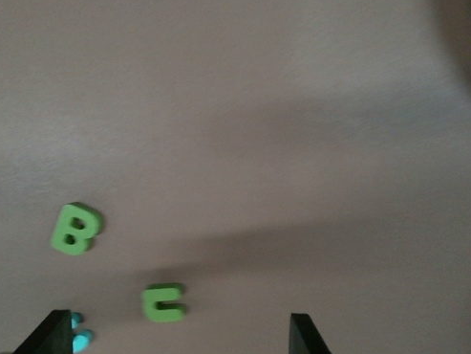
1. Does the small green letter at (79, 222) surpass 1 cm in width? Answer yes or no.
Yes
